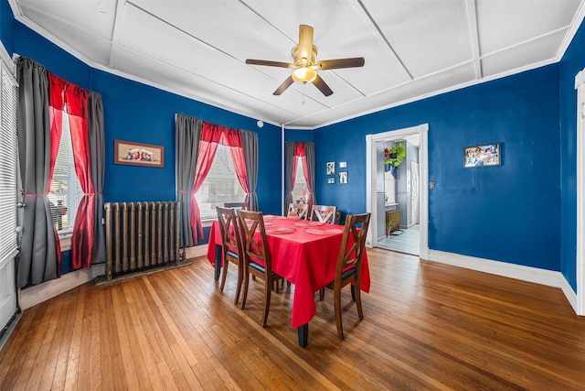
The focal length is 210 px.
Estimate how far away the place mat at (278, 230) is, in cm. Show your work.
Opposite edges: (265, 230), (295, 230)
Real span ~ 29.1 cm
Span in pixels = 295 - 265 = 30 px
Depth = focal length * real span / span in pixels = 210 * 29.1 / 30 = 203.7 cm
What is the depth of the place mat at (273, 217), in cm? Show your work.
Opposite edges: (263, 217), (287, 217)
Real span ~ 34.7 cm
Span in pixels = 287 - 263 = 24 px
Depth = focal length * real span / span in pixels = 210 * 34.7 / 24 = 303.6 cm
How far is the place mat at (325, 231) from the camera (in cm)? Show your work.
Opposite edges: (305, 230), (341, 232)
Real span ~ 36.3 cm
Span in pixels = sqrt((341 - 305)**2 + (232 - 230)**2) = 36 px
Depth = focal length * real span / span in pixels = 210 * 36.3 / 36 = 211.7 cm
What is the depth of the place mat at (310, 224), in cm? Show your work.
Opposite edges: (293, 223), (322, 224)
Real span ~ 34.6 cm
Span in pixels = sqrt((322 - 293)**2 + (224 - 223)**2) = 29 px
Depth = focal length * real span / span in pixels = 210 * 34.6 / 29 = 250.6 cm
